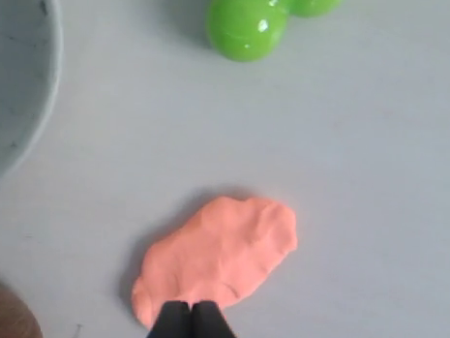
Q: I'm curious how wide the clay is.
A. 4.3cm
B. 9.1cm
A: A. 4.3cm
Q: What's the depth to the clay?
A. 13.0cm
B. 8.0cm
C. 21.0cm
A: C. 21.0cm
